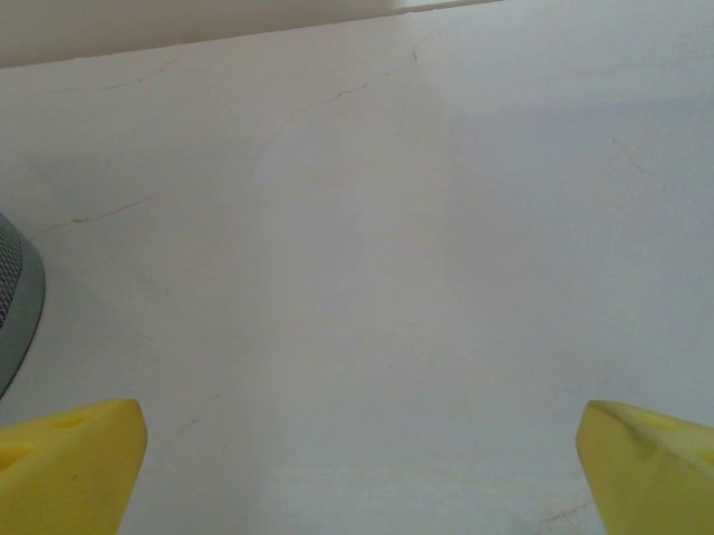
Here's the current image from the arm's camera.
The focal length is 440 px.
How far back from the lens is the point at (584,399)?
About 151 mm from the camera.
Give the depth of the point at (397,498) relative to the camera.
141 mm from the camera.
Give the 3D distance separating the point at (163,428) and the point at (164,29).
Close to 396 mm.
